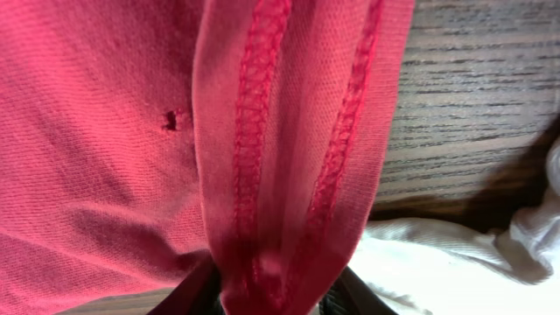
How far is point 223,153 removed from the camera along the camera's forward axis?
0.224ft

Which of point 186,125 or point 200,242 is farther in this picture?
point 200,242

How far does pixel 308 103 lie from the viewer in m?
0.06

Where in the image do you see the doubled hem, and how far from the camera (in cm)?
[254,131], 6.6 cm

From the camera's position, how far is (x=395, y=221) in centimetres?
8.7

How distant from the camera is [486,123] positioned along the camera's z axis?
0.226ft

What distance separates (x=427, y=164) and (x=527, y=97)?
0.085ft

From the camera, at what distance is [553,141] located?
73 mm

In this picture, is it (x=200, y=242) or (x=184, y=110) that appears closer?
(x=184, y=110)

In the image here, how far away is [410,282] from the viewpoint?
10.2 cm

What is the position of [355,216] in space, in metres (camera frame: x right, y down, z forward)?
(0.020, 0.016, 0.074)

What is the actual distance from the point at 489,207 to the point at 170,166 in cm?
9.6

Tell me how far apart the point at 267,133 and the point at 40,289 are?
0.09m

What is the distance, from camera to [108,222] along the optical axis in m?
0.08

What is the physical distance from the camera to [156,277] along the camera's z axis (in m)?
0.09

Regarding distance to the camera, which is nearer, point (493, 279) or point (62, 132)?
point (62, 132)

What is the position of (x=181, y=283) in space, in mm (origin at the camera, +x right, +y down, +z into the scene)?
(-23, 30, 67)

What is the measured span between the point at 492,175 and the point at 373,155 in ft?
0.13
